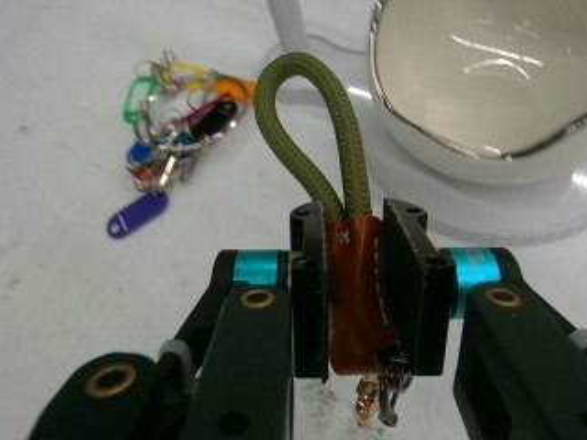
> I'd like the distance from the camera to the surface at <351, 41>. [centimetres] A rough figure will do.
31 centimetres.
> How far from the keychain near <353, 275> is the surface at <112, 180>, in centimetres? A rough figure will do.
26 centimetres.
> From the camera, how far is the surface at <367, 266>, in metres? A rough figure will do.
0.10 metres.
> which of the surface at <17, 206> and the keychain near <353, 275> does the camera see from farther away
The surface at <17, 206>.
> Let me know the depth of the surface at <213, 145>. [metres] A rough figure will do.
0.30 metres.
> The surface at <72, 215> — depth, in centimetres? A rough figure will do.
30 centimetres.
